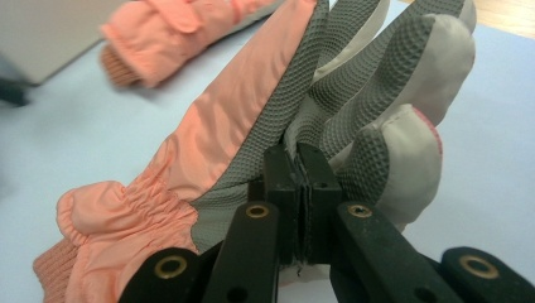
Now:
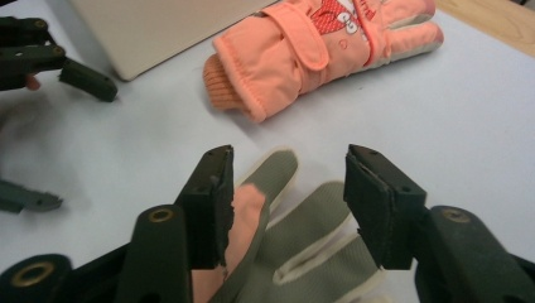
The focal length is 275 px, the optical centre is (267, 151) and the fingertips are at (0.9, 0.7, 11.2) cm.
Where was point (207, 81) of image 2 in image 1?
[105, 65]
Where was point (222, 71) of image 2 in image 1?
[113, 52]
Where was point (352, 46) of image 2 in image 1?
[217, 8]
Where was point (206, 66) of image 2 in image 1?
[101, 53]
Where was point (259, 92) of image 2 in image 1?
[144, 60]
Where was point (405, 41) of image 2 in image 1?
out of view
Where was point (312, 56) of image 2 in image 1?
[184, 21]
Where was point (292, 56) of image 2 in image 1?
[167, 25]
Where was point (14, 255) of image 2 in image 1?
out of view
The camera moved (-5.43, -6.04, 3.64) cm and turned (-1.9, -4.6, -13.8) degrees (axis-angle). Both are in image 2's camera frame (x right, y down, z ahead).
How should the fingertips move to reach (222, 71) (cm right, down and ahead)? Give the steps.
In image 1: (113, 52)
Lens distortion: small
Without the rotation = (113, 52) rotated by (1.9, 4.6, 13.8) degrees = (167, 15)
Shift in y = 15 - 71 = -56 px
Pixels from centre = 15 - 151 = -136 px
Depth = (focal length × move down - pixels from centre × move ahead) / shift = (275 × (-6.04) - (-136) × 3.64) / (-56) = (-1661 - (-495.04)) / (-56) = -1165.96 / (-56) = 20.8 cm
Right of the camera = (x - centre x) × depth / focal length = (222 - 267) × 20.8 / 275 = -3.4 cm
Down from the camera = (y - centre y) × depth / focal length = (71 - 151) × 20.8 / 275 = -6.1 cm
Offset = (right, down, depth) - fingertips = (-3.4, -6.1, 20.8) - (0.9, 0.7, 11.2) = (-4.3, -6.8, 9.6) cm
Is that point where the fingertips would close? no
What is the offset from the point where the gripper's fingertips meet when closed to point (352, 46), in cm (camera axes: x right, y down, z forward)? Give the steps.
In image 1: (217, 8)
Lens distortion: small
Without the rotation = (217, 8) rotated by (1.9, 4.6, 13.8) degrees = (276, -8)
Shift in x = 276 - 352 = -76 px
Pixels from centre = 276 - 267 = 9 px
Depth = (focal length × move right - pixels from centre × move ahead) / shift = (275 × (-5.43) - 9 × 3.64) / (-76) = (-1493.25 - 32.76) / (-76) = -1526.01 / (-76) = 20.1 cm
Right of the camera = (x - centre x) × depth / focal length = (352 - 267) × 20.1 / 275 = 6.2 cm
Down from the camera = (y - centre y) × depth / focal length = (46 - 151) × 20.1 / 275 = -7.7 cm
Offset = (right, down, depth) - fingertips = (6.2, -7.7, 20.1) - (0.9, 0.7, 11.2) = (5.3, -8.4, 8.9) cm
Is that point where the fingertips would close? no
